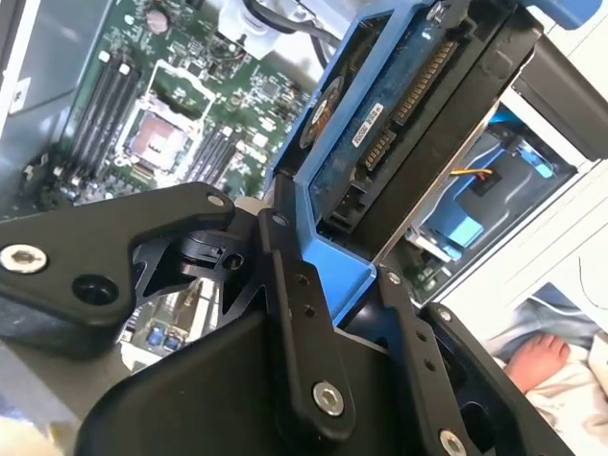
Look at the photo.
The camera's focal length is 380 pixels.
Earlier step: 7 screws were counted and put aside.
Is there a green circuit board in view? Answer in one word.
Yes
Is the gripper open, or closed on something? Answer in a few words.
Closed on a blue frame
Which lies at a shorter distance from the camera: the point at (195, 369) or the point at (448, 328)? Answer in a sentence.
In the comparison between the point at (195, 369) and the point at (448, 328), the closer to the camera is the point at (195, 369).
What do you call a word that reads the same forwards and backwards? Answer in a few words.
A palindrome
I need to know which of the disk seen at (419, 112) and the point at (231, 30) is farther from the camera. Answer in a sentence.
Out of the disk seen at (419, 112) and the point at (231, 30), the one further from the camera is the point at (231, 30).
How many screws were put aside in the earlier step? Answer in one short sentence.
7 screws were put aside.
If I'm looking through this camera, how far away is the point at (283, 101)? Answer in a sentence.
The camera sees the point at (283, 101) at a depth of 41.8 cm.
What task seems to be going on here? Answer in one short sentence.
A hard drive in a blue caddy is being fitted into or taken out of a computer.
